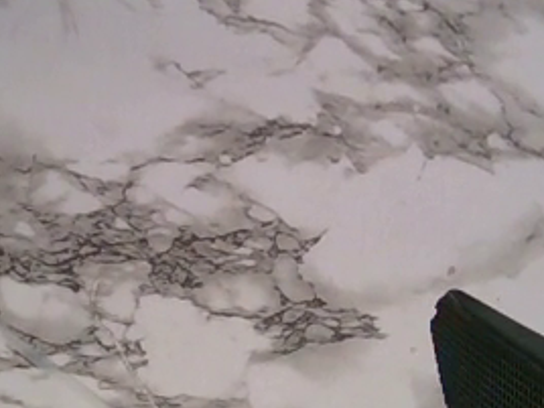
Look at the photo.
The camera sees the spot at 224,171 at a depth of 36.6 cm.
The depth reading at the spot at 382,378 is 38.4 cm.
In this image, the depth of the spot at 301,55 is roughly 40.2 cm.
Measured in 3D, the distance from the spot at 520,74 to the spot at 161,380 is 28.4 cm.
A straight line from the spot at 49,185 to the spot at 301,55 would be 14.8 cm long.
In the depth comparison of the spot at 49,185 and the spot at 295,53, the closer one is the spot at 49,185.
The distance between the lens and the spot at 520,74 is 47.7 cm.
